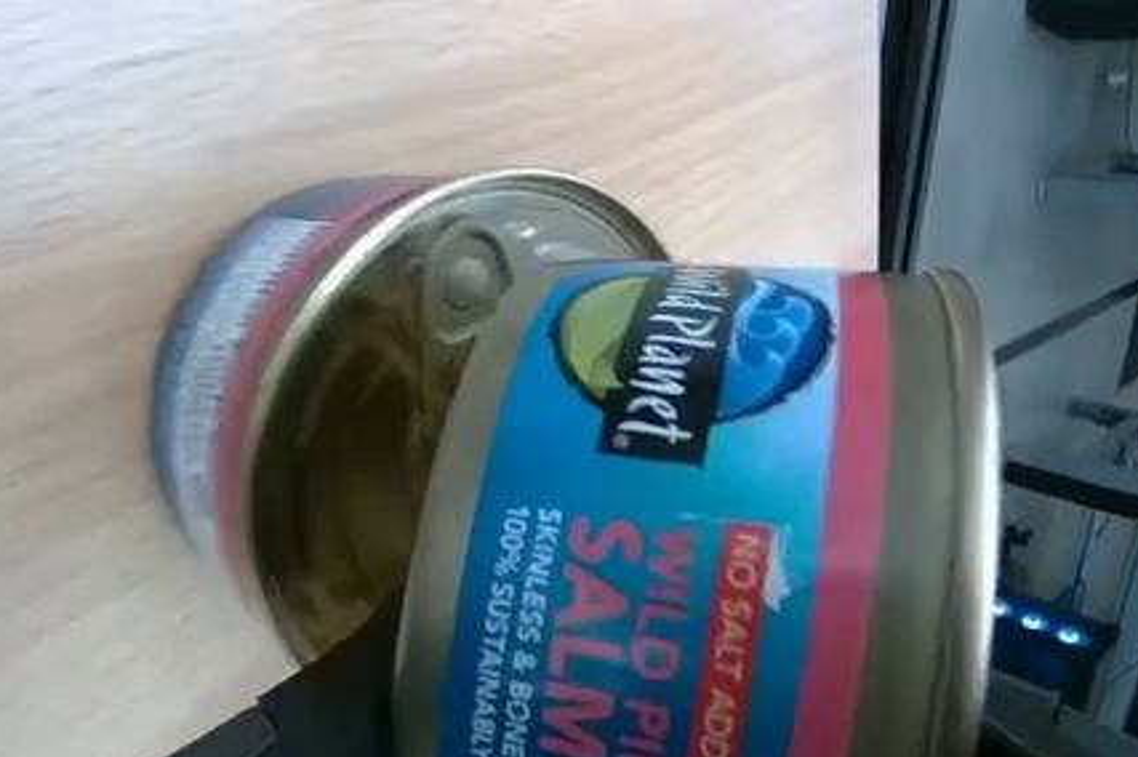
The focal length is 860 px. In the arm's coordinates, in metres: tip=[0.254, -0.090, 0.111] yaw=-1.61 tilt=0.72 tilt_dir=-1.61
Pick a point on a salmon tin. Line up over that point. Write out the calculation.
Salmon tin: pixel (712, 577)
Where the gripper would land: (352, 480)
Error right in the picture ≈ -0.018 m, ignoring height (the point only appears right of the landing spot because of the viewpoint)
Error up in the picture ≈ 0.023 m, ignoring height (the point only appears below the landing spot because of the viewpoint)
Picture right, in the arm's axes = (cos(yaw), sin(yaw)) = (cos(-1.61), sin(-1.61)) = (-0.039, -0.999)
Picture up, in the arm's axes = (-sin(yaw), cos(yaw)) = (0.999, -0.039)
Move = error right · picture right + error up · picture up = -0.018 · (-0.039, -0.999) + 0.023 · (0.999, -0.039) = (0.024, 0.017) m
New position = tip + move = (0.254, -0.090) + (0.024, 0.017) = (0.278, -0.073) m
Distance to move = √(0.024² + 0.017²) = 0.029 m
Lined up before moving (within 0.02 m)? 0.029 ≥ 0.02, so no
